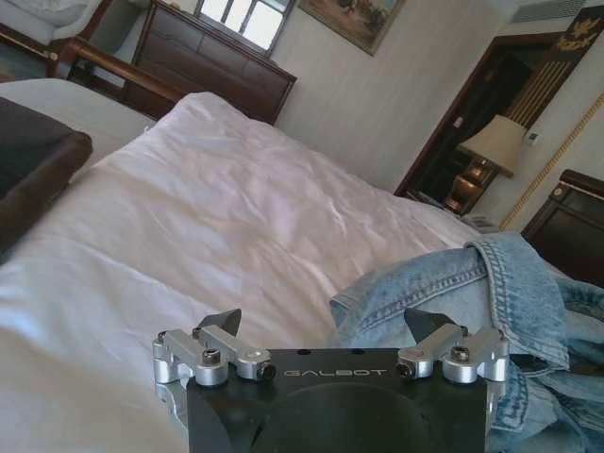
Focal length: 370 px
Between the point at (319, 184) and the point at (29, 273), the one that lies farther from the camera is the point at (319, 184).
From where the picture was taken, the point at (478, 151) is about 8.3 feet away.
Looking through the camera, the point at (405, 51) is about 11.4 feet away.
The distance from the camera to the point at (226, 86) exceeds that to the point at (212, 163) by 7.2 feet.
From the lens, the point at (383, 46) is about 11.3 feet away.
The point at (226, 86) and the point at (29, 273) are 9.7 feet apart.
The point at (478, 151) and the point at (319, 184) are 6.3 feet apart.
